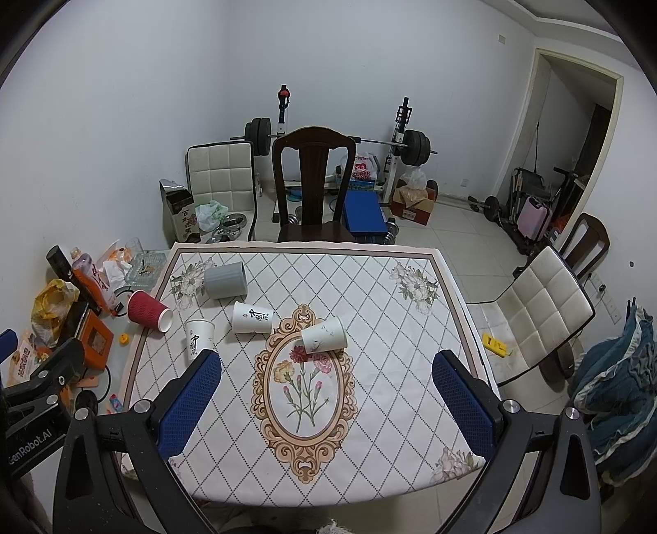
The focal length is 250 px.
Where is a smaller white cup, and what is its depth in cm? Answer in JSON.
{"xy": [249, 318], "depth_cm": 54.2}
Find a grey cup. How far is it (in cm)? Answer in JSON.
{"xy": [226, 280], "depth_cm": 59.4}
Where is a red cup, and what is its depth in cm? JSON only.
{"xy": [147, 312], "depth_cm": 50.8}
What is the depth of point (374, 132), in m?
2.114
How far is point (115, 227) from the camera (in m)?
0.695
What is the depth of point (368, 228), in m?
1.806
